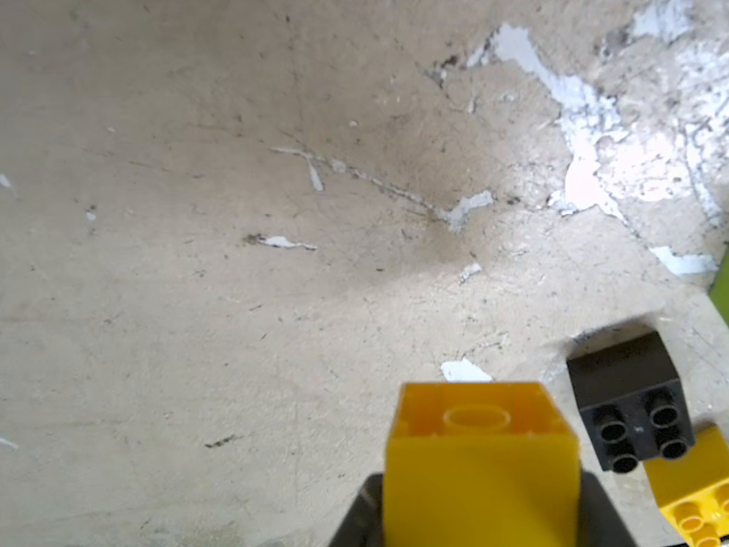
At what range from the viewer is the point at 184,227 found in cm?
15.1

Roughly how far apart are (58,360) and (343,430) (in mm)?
92

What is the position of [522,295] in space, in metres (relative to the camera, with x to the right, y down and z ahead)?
(0.049, 0.006, 0.146)

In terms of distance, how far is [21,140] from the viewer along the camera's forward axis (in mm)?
144

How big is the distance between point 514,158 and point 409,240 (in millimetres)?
38

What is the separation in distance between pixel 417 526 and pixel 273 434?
122 millimetres

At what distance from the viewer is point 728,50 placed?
97 millimetres

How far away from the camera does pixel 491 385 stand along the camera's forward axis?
0.324 feet

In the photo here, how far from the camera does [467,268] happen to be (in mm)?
144

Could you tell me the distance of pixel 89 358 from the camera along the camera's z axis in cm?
18.5

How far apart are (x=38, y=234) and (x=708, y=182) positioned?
185 mm

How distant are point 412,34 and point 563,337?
0.10 meters

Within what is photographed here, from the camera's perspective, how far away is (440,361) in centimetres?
16.6

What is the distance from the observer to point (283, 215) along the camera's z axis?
14.4cm

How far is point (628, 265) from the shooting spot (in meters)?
0.13

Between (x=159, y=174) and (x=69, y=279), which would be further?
(x=69, y=279)

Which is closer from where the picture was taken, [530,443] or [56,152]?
[530,443]

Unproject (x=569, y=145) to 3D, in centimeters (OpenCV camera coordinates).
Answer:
(5.4, -3.1, 11.8)

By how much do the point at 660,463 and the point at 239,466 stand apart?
159 millimetres

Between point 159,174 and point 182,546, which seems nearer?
point 159,174

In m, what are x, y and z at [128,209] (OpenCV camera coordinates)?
(-0.060, -0.017, 0.151)

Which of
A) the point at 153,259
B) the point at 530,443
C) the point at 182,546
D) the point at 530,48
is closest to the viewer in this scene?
the point at 530,443

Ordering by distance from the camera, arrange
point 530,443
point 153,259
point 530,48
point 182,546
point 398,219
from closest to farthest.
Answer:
point 530,443
point 530,48
point 398,219
point 153,259
point 182,546
